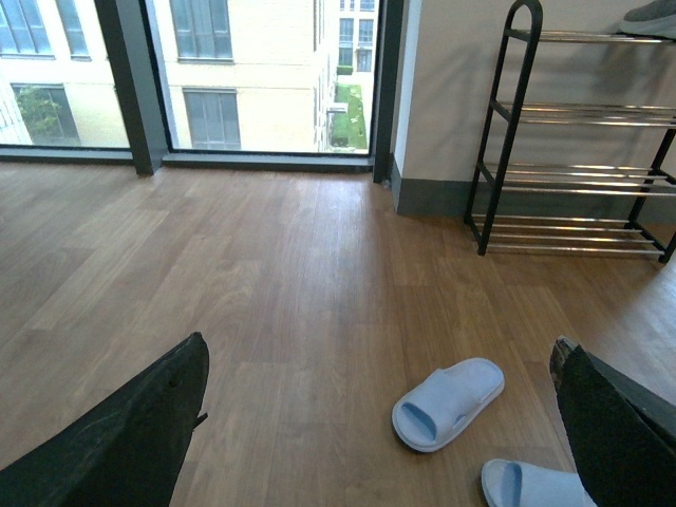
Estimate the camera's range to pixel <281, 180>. About 149.3 cm.
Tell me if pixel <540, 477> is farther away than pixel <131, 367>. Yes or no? No
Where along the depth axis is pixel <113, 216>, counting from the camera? 124.8 cm.
